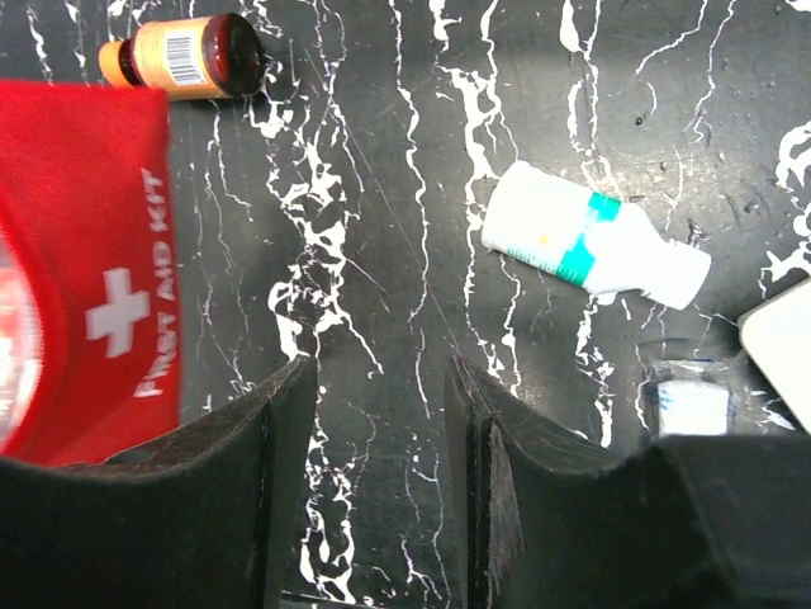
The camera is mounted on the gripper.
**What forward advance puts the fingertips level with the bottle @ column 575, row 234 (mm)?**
Roughly 84 millimetres.

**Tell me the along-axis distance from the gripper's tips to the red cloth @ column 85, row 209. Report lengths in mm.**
Roughly 58 millimetres.

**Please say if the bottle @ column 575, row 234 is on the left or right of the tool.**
Right.

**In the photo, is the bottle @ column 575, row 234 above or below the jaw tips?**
Above.

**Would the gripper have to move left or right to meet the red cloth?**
Left.

